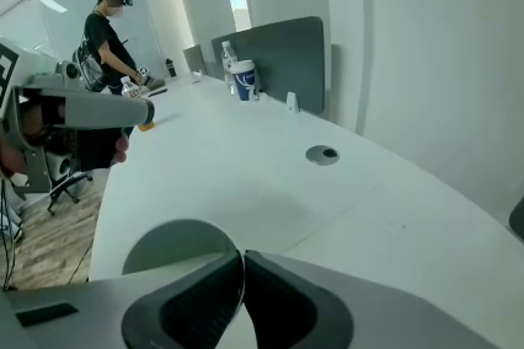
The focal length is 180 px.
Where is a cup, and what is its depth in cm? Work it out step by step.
Pixel: (242, 71)
Edge pixels: (241, 60), (246, 101)
Apparent span = √((246 − 241)² + (101 − 60)²) = 41 px
True span ≈ 14.4 cm
Depth = focal length × true span / apparent span = 180 × 14.4 / 41 = 63.2 cm
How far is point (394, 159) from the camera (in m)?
0.304
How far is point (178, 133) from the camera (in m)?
0.589
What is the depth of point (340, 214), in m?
0.248
